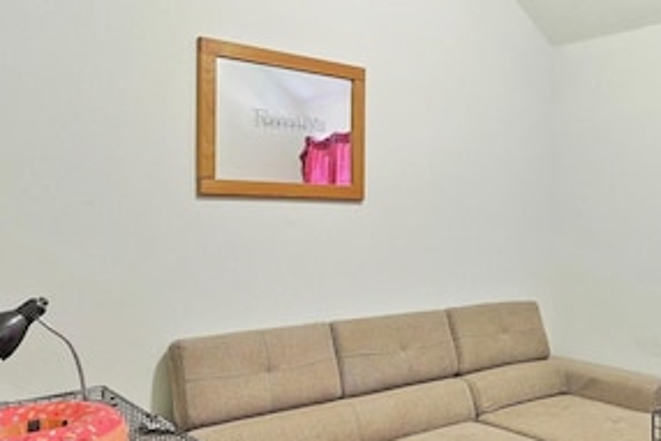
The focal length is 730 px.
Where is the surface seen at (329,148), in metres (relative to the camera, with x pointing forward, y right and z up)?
(3.19, 0.01, 0.31)

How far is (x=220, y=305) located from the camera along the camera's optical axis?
2951mm

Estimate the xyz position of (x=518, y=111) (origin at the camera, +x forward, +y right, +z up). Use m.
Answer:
(3.83, 1.03, 0.59)

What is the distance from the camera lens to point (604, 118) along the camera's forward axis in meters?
3.60

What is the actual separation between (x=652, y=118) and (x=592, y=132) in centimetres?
37

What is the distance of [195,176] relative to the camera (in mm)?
2890

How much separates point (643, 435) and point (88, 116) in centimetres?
240

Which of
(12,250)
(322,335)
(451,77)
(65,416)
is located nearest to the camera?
(65,416)

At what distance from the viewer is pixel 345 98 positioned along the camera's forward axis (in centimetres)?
323

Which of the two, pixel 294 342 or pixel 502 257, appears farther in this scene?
pixel 502 257

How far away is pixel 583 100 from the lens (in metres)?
3.73

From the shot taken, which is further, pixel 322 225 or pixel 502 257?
pixel 502 257

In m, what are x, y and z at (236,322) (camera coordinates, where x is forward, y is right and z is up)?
(2.99, -0.35, -0.40)

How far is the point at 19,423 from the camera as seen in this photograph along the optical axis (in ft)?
6.06

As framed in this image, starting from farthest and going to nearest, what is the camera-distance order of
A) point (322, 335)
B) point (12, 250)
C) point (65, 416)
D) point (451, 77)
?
point (451, 77) > point (322, 335) > point (12, 250) > point (65, 416)

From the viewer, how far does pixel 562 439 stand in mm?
2768

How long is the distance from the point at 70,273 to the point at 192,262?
42 cm

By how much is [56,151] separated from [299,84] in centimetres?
97

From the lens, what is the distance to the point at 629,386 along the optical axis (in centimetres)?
314

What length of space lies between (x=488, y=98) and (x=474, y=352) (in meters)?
1.32

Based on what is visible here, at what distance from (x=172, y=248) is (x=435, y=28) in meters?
1.67

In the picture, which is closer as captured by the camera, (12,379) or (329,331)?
(12,379)

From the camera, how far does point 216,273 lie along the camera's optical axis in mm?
2936
